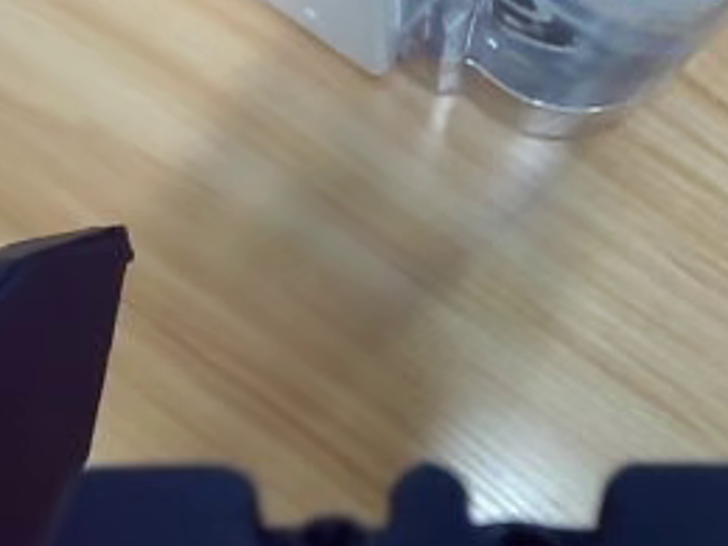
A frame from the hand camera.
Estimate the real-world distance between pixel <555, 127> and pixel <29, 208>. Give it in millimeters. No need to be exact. 149 mm
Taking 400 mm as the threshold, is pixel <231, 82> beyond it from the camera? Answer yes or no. no
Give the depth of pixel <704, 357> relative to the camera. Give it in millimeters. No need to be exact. 230 mm
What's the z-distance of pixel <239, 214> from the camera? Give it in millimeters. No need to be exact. 239 mm
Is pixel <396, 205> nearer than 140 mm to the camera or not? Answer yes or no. no
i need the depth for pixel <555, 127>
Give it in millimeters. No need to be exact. 228 mm
